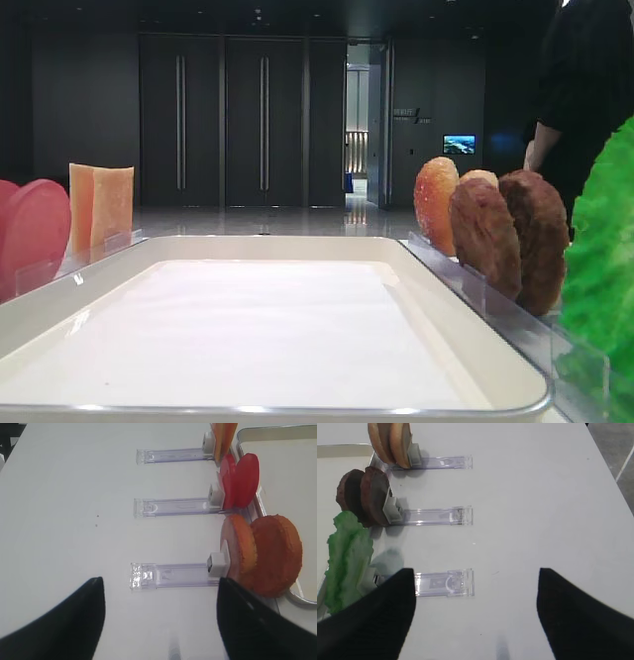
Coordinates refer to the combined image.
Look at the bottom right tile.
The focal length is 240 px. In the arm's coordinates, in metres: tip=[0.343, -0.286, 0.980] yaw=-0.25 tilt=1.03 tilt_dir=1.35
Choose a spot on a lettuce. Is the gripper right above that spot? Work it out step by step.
Lettuce: pixel (349, 559)
Spot straight below the gripper: (482, 657)
Gap right in the image ≈ -0.125 m
Gap up in the image ≈ 0.067 m
Image right, in the arm's axes = (cos(yaw), sin(yaw)) = (cos(-0.25), sin(-0.25)) = (0.969, -0.247)
Image up, in the arm's axes = (-sin(yaw), cos(yaw)) = (0.247, 0.969)
Move = gap right · image right + gap up · image up = -0.125 · (0.969, -0.247) + 0.067 · (0.247, 0.969) = (-0.105, 0.096) m
Target = tip + move = (0.343, -0.286) + (-0.105, 0.096) = (0.238, -0.190) m
Distance to move = √((-0.105)² + 0.096²) = 0.142 m
Lined up (within 0.02 m)? 0.142 ≥ 0.02, so no
